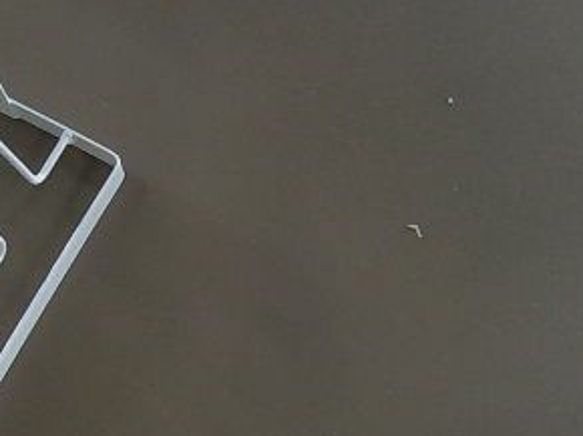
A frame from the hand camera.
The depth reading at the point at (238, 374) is 15.1 inches.
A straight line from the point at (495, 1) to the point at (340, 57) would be 3.1 inches long.
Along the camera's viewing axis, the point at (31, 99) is 16.5 inches out.
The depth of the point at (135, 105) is 16.6 inches.
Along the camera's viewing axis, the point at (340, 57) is 17.1 inches out.
